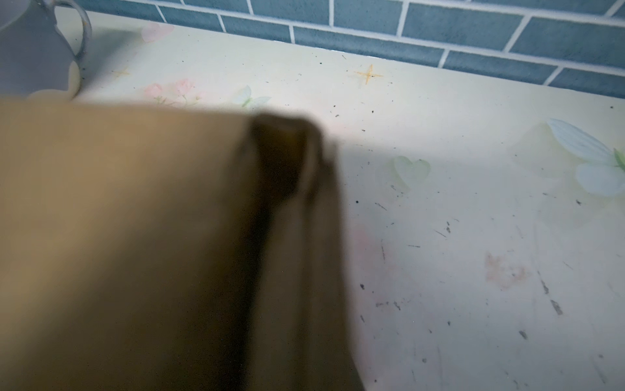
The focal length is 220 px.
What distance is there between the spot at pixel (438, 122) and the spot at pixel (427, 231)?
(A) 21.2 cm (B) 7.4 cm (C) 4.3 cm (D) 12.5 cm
D
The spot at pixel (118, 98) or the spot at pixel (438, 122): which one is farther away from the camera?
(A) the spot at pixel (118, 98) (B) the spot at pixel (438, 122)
A
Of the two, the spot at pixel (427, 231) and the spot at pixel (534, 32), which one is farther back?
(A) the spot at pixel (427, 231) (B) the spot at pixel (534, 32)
B
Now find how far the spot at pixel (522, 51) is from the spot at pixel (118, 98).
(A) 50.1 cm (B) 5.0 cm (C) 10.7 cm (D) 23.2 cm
A
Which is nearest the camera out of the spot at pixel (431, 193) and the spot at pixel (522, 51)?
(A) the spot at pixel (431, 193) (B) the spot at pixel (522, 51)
A
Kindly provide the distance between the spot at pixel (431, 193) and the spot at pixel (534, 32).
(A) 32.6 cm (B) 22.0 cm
B
